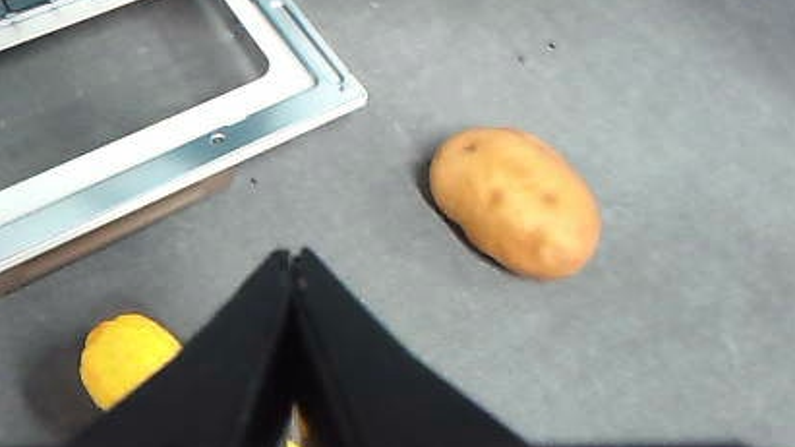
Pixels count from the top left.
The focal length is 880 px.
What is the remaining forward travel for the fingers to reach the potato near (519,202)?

28.3 centimeters

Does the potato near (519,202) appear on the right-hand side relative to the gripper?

yes

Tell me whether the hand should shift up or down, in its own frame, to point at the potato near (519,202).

down

